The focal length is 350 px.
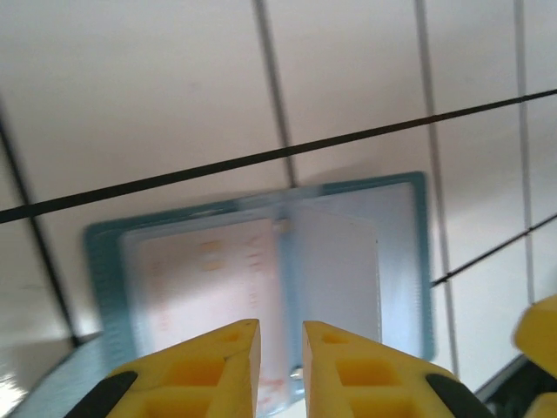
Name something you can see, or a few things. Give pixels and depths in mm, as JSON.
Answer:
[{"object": "pale pinkish credit card", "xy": [200, 279], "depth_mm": 138}]

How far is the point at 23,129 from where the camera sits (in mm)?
109

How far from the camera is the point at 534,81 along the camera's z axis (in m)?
0.249

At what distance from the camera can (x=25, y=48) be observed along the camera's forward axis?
107mm

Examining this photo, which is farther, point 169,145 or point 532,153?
point 532,153

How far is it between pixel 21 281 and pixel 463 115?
24.0cm

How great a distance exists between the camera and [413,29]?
7.33 inches

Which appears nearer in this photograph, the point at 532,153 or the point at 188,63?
the point at 188,63

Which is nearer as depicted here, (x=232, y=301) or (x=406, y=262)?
(x=232, y=301)

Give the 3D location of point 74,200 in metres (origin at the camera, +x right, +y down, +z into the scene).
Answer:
(-0.070, -0.004, 0.117)

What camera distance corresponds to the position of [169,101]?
13.0cm

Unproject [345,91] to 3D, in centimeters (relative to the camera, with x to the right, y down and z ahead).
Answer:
(3.3, -5.9, 16.8)

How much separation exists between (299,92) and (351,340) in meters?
0.115

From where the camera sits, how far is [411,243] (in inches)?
7.24

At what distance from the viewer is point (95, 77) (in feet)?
0.384

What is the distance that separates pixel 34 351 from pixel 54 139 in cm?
7.2

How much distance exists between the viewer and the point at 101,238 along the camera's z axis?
0.393ft

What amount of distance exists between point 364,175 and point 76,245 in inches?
5.25
